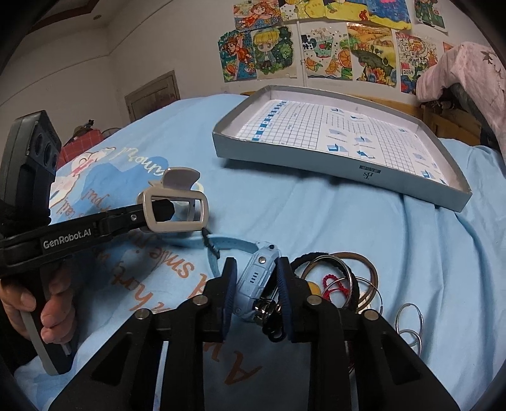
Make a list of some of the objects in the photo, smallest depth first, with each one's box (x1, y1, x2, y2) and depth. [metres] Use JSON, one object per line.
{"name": "brown bracelet", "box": [301, 252, 379, 310], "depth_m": 0.105}
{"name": "silver bangle", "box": [312, 255, 353, 307], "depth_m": 0.122}
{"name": "gray cardboard box lid", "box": [213, 85, 472, 212], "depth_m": 0.278}
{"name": "colorful drawing", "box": [218, 30, 256, 82], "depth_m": 0.920}

